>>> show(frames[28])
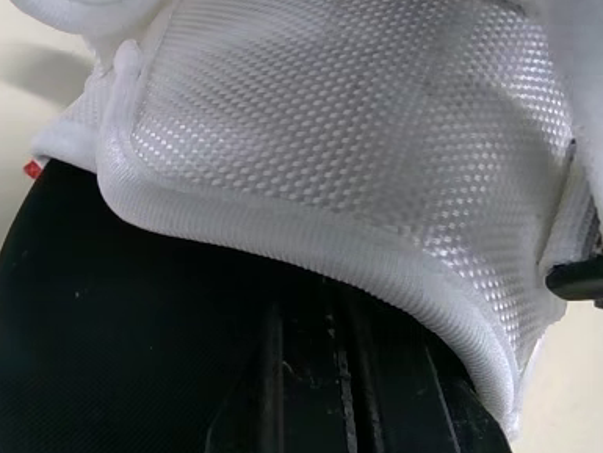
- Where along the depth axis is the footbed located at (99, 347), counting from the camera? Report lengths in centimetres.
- 9.4 centimeters
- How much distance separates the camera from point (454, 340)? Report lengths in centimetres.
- 7.1 centimeters
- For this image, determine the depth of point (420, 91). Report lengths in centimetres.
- 7.9 centimeters
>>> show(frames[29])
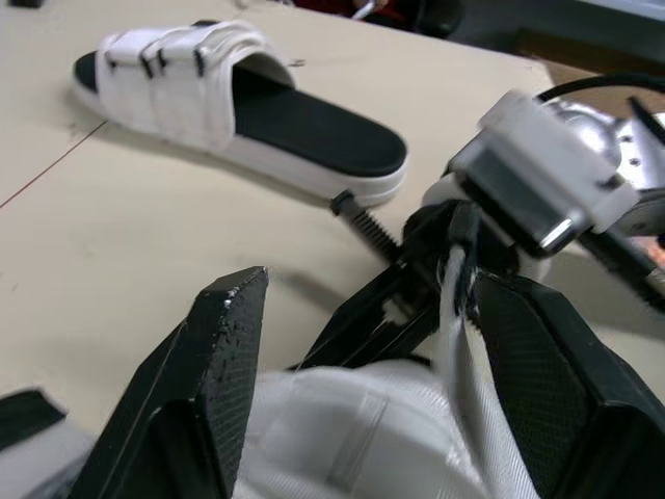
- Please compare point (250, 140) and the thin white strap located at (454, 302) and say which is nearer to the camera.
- the thin white strap located at (454, 302)
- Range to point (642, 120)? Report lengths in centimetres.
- 19.3 centimeters
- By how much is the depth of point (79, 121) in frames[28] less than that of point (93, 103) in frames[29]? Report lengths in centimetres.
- 17.6 centimeters
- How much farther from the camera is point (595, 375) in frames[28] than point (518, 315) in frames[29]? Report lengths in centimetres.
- 2.6 centimeters
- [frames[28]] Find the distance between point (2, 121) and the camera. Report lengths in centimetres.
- 16.7 centimeters
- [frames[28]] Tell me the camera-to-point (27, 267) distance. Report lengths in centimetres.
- 10.6 centimeters
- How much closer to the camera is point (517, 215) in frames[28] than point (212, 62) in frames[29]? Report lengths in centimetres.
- 17.0 centimeters
